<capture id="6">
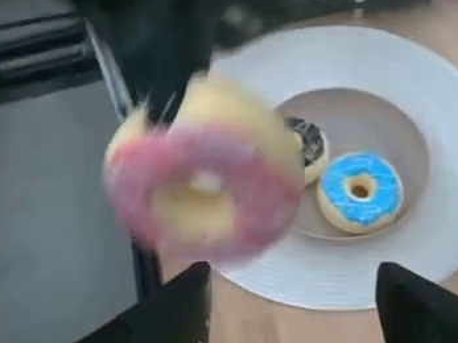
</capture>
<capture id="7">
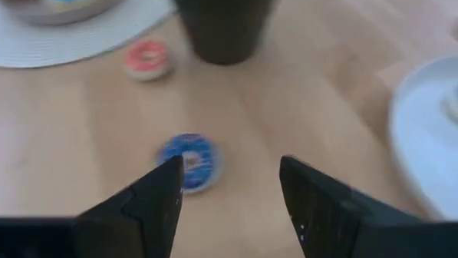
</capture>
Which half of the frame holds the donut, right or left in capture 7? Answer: Left
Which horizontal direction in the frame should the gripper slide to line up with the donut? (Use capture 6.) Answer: Right
